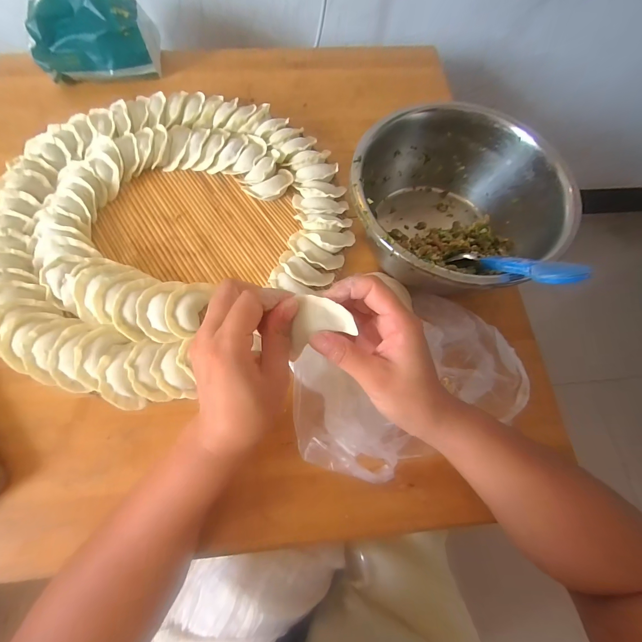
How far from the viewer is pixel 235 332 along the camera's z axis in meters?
0.193

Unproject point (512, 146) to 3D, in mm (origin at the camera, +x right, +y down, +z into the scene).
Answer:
(209, -190, 347)

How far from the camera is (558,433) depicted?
0.330m

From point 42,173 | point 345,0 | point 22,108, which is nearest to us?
point 42,173

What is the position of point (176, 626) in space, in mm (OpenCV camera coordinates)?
(-168, 355, 370)

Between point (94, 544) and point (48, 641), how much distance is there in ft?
0.173

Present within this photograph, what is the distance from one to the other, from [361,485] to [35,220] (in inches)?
17.47

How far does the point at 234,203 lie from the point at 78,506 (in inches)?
13.50

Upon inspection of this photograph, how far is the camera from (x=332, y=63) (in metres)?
0.498

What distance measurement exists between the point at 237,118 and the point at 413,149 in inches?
8.91

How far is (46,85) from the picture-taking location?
1.506 ft

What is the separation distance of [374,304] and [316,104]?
39.5cm

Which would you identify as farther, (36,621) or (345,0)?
(345,0)

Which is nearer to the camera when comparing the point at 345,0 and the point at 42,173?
the point at 42,173

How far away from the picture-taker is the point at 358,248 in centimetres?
38.2

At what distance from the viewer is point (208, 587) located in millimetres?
346

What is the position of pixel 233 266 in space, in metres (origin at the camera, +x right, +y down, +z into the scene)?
(-0.098, -0.061, 0.357)

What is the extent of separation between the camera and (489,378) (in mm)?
312

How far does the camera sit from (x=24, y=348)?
11.60 inches

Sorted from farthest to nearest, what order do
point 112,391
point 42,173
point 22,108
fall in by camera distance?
point 22,108, point 42,173, point 112,391

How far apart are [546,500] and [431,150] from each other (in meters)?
0.368

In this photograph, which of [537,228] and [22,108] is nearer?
[537,228]

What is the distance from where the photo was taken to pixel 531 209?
34.9cm
